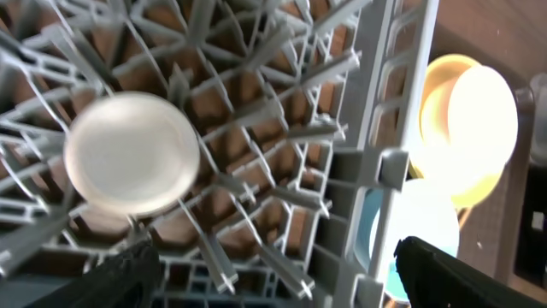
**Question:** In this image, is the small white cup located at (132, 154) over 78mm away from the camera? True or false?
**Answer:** True

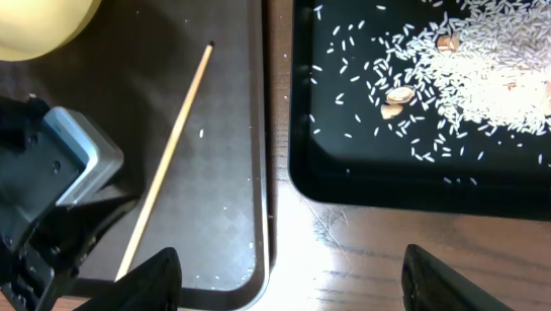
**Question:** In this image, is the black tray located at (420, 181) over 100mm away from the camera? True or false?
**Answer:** True

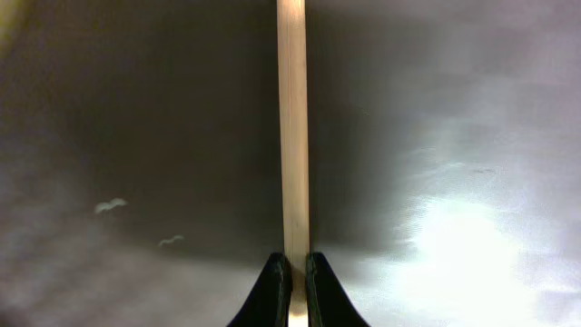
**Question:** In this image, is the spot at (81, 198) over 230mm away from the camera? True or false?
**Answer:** False

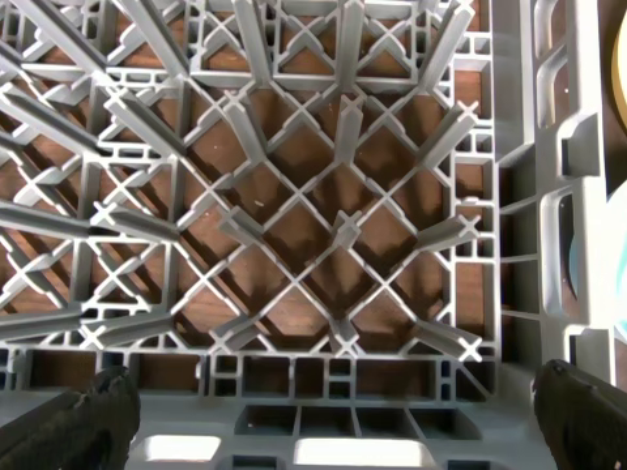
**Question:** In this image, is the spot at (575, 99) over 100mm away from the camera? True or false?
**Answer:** True

